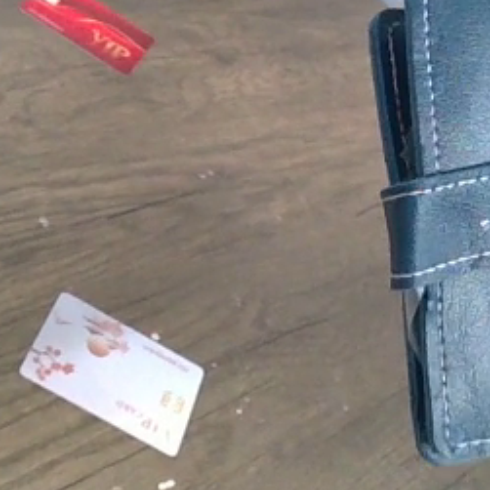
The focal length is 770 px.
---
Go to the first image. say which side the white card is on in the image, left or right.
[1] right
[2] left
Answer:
2
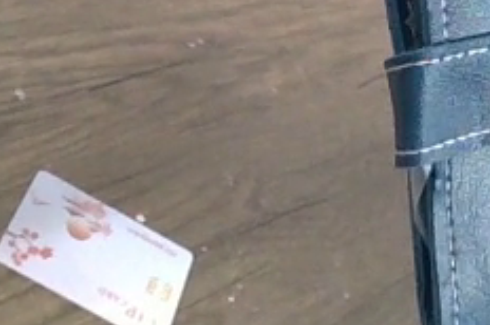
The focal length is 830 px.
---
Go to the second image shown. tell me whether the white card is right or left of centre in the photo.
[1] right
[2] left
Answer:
2
